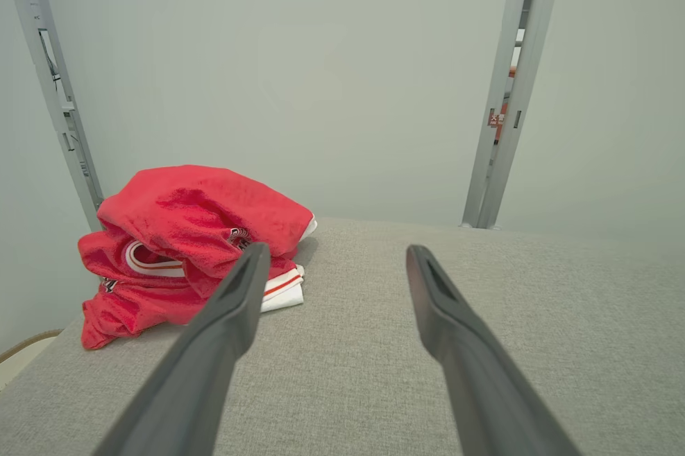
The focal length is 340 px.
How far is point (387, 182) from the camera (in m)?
0.78
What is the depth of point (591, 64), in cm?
60.7
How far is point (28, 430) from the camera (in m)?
0.24
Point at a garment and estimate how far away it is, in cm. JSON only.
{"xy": [186, 241], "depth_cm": 26.8}
